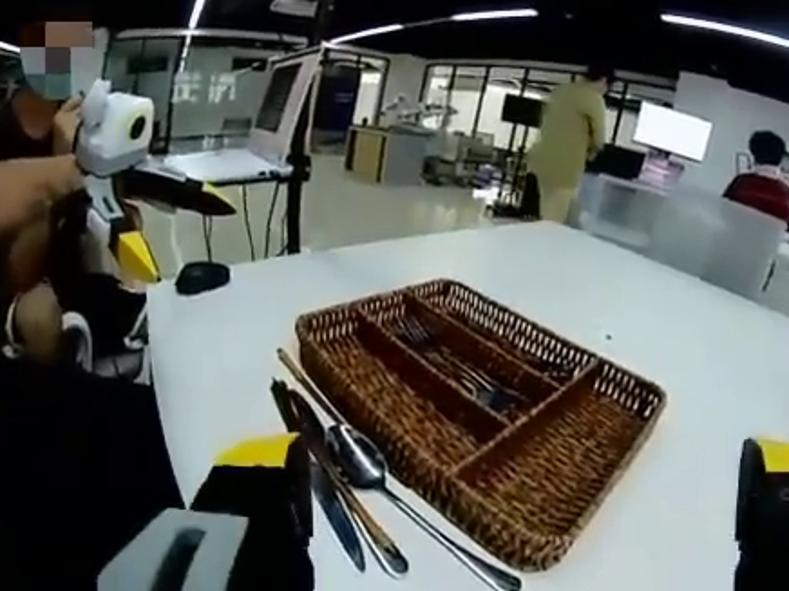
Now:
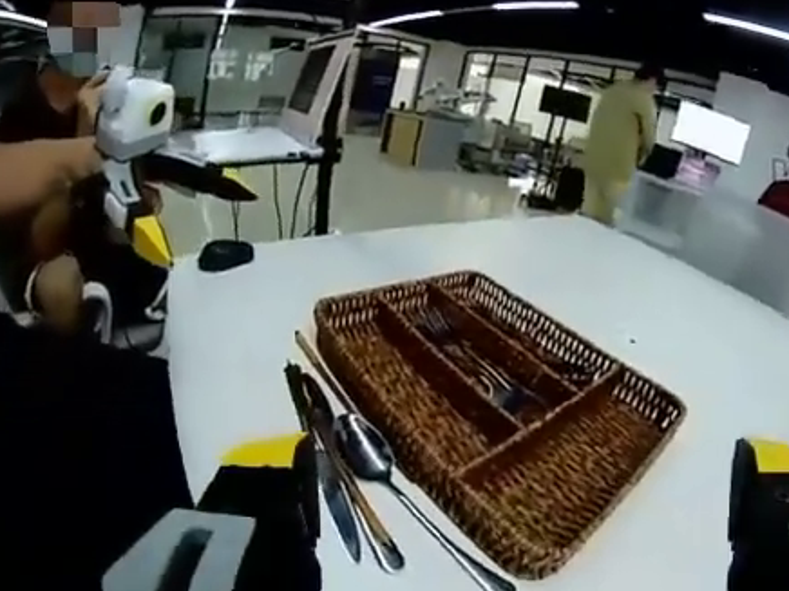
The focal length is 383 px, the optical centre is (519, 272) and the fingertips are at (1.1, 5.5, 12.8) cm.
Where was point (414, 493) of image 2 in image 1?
[410, 497]
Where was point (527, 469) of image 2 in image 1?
[518, 465]
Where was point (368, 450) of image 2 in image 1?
[361, 459]
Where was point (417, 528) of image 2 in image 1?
[416, 531]
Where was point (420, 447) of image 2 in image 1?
[412, 451]
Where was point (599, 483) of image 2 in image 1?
[590, 474]
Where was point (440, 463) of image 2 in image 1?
[433, 463]
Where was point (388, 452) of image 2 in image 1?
[380, 459]
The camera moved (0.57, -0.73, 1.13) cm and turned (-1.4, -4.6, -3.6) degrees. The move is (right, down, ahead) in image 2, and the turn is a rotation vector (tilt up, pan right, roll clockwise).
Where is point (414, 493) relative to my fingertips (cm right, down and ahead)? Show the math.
Same point in image 1: (410, 497)
Lens distortion: large, but it has little effect on this depth
With the camera's turn undone = (410, 497) rotated by (1.4, 4.6, 3.6) degrees = (431, 474)
Shift in y = 474 - 493 = -19 px
Pixels from centre = 474 - 272 = 202 px
Depth = (focal length · move down - pixels from centre · move ahead) / shift = (383 · (-0.73) - 202 · 1.13) / (-19) = (-279.59 - 228.26) / (-19) = -507.85 / (-19) = 26.7 cm
Right of the camera ≈ -8.6 cm
Down from the camera ≈ 18.2 cm
From the fingertips = (right, down, depth) - fingertips = (-8.6, 18.2, 26.7) - (1.1, 5.5, 12.8) = (-9.7, 12.7, 13.9) cm
Between the fingers? no
